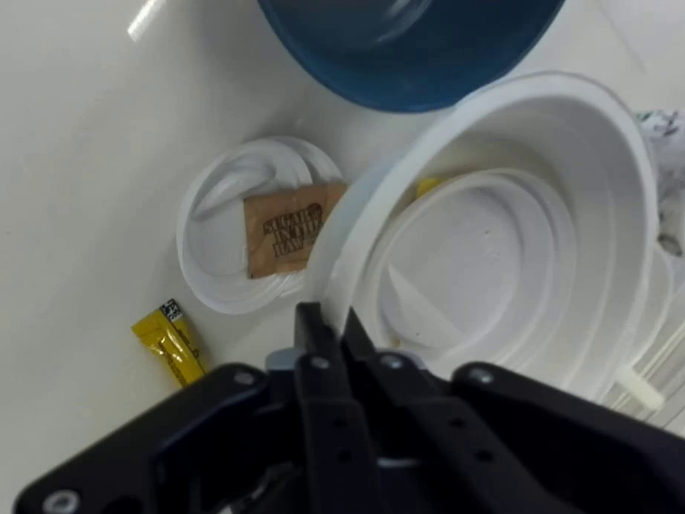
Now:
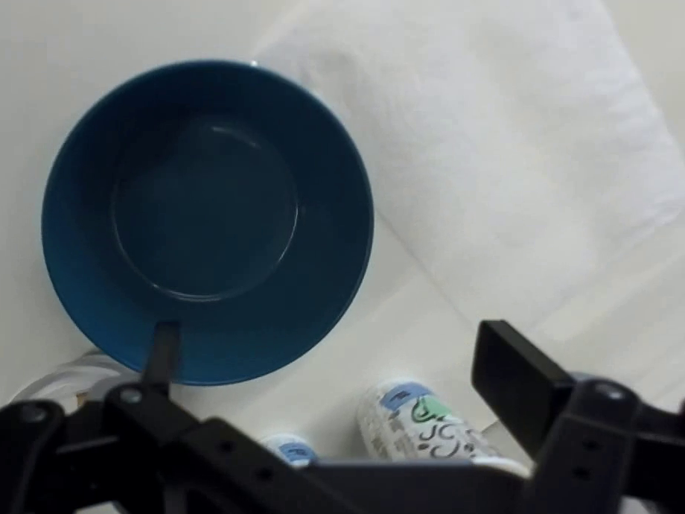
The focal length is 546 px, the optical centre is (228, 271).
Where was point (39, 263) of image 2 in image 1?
[172, 37]
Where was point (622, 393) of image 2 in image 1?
on the gripper
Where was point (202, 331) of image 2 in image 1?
[396, 70]
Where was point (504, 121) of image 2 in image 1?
out of view
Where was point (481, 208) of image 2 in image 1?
out of view
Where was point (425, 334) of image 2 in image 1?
[586, 60]
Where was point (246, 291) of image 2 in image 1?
[420, 25]
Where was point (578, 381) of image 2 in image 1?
on the gripper
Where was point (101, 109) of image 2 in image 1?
out of view
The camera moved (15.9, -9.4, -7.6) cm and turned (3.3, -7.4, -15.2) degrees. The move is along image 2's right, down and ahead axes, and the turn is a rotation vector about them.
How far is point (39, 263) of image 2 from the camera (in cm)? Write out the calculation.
In image 1: (172, 37)
Lens distortion: small
Corrected for the turn = (172, 37) rotated by (-3.3, 7.4, 15.2) degrees = (300, 75)
Shift in x = 300 - 39 = 261 px
Pixels from centre = 300 - 228 = 72 px
Depth = (focal length · move right - pixels from centre · move ahead) / shift = (546 · 15.9 - 72 · (-7.6)) / 261 = (8681.4 - (-547.2)) / 261 = 9228.6 / 261 = 35.4 cm
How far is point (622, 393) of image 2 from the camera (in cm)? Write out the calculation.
In image 1: it moves with the camera, so can't triangulate
Depth by eye ≈ 11.4 cm
